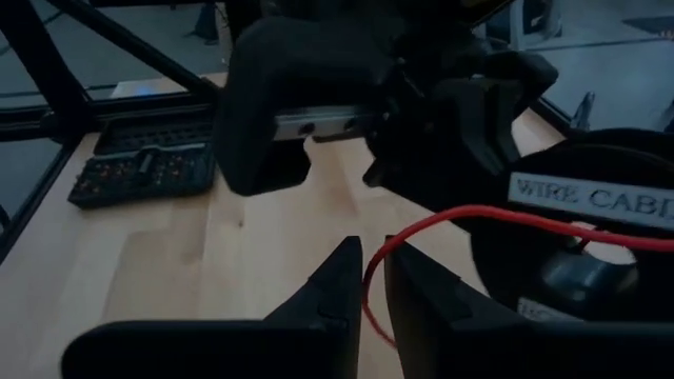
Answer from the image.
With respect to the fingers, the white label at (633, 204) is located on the right.
